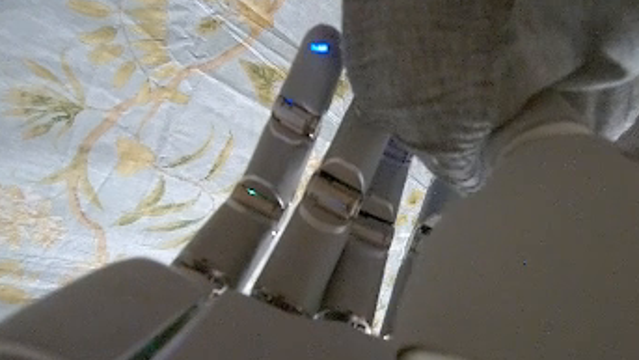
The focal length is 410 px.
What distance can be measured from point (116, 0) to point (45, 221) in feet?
0.76

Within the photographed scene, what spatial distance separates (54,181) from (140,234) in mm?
104

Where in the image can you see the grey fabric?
(516, 2)

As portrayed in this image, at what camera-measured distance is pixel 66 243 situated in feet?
1.66

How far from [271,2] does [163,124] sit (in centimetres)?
16.5

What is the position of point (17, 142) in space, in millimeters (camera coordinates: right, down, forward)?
(-280, -29, 439)

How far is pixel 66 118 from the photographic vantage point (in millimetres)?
444

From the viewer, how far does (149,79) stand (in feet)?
1.48

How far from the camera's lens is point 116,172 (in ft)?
1.60

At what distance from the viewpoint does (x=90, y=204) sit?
19.40 inches

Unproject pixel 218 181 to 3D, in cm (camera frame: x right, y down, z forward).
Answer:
(-12.1, 0.5, 53.9)

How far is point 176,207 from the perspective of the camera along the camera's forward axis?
534mm

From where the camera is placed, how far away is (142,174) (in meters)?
0.50

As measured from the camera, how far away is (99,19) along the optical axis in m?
0.41

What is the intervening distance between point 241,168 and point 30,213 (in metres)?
0.22
